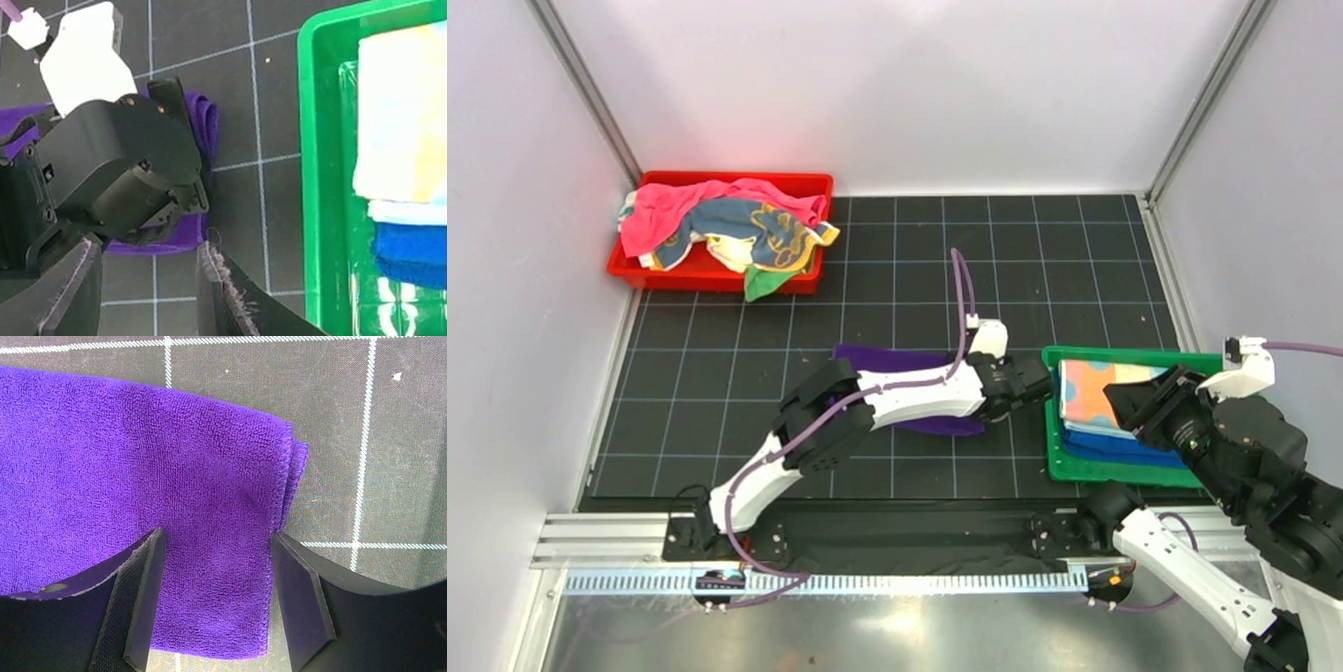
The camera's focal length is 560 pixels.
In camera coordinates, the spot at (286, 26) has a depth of 49.4 centimetres.
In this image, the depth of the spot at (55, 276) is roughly 10.8 centimetres.
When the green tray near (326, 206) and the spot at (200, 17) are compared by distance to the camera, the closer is the green tray near (326, 206).
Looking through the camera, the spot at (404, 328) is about 39.7 centimetres away.
